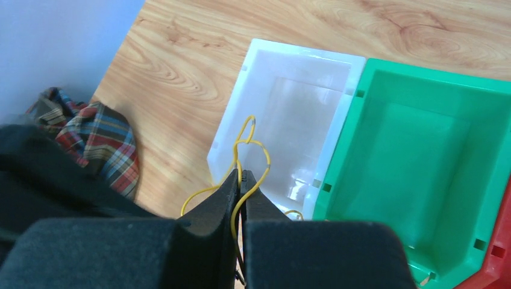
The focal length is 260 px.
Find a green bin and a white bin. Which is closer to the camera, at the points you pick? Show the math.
Green bin: at (419, 168), depth ≈ 27.1 cm
White bin: at (297, 81), depth ≈ 33.4 cm
Depths: 27.1 < 33.4
Answer: green bin
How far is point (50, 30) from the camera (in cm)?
41.4
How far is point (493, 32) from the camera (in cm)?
26.9
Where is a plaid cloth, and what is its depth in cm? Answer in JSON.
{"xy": [89, 129], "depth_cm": 40.0}
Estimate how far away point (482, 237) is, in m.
0.183
